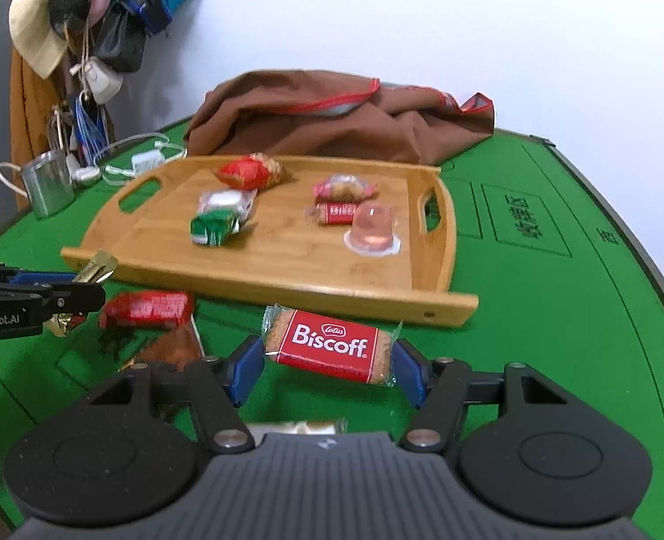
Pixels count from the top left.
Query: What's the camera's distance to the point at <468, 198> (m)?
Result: It's 0.388m away.
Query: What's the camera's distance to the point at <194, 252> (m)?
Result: It's 0.277m away.
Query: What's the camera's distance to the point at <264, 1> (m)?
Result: It's 0.664m away.
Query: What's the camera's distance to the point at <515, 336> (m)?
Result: It's 0.213m away.
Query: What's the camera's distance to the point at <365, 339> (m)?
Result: It's 0.151m away.
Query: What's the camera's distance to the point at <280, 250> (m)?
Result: It's 0.278m away.
